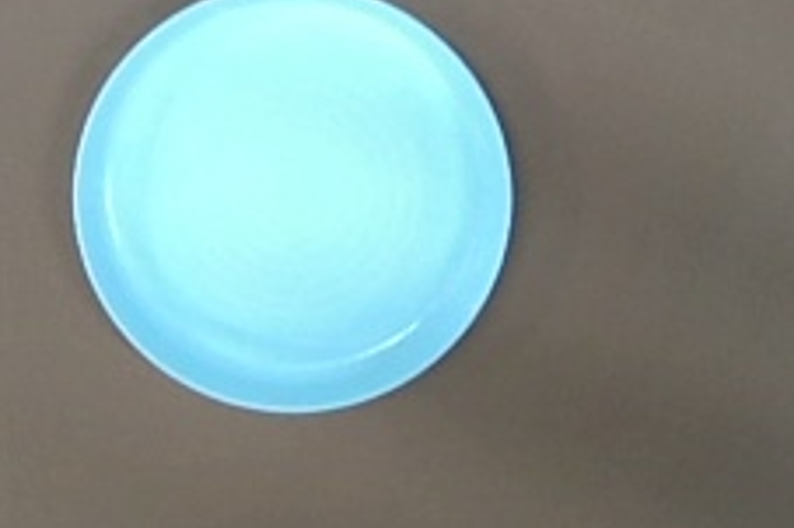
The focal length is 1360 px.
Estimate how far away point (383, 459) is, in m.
0.61
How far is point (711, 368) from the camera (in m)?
0.60
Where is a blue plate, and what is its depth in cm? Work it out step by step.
Position in the image: (295, 194)
Opposite edges: (138, 43), (447, 352)
Size in pixels = √((447 - 138)² + (352 - 43)²) = 437 px
Physical size ≈ 18.8 cm
Distance = focal length × physical size / size in pixels = 1360 × 18.8 / 437 = 58.5 cm
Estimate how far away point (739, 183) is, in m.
0.59
